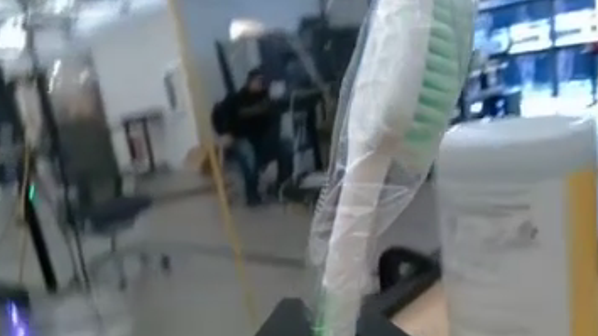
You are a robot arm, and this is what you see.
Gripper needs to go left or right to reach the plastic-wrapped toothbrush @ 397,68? right
